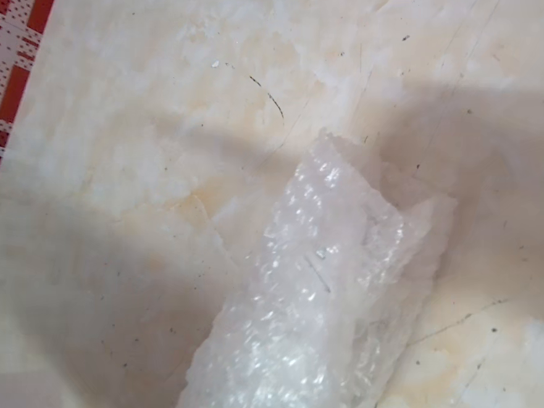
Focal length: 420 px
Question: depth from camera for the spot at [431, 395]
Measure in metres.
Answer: Roughly 0.176 metres

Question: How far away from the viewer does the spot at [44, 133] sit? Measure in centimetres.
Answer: Roughly 50.3 centimetres

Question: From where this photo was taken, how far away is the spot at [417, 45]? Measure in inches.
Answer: Roughly 8.7 inches

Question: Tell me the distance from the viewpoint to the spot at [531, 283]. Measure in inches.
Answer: Roughly 6.2 inches

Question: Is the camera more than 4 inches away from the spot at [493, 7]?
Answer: Yes

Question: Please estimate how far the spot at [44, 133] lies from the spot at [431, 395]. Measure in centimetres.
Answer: Roughly 47.5 centimetres

